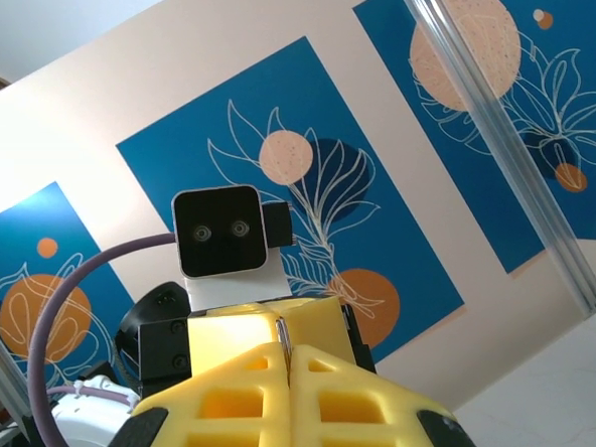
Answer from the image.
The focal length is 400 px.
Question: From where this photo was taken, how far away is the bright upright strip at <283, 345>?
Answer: about 3.7 in

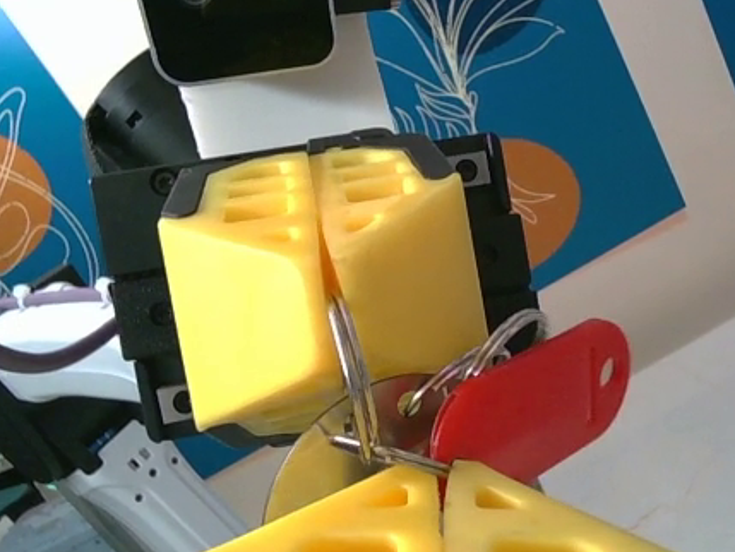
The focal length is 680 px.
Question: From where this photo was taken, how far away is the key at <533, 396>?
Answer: about 3.9 in

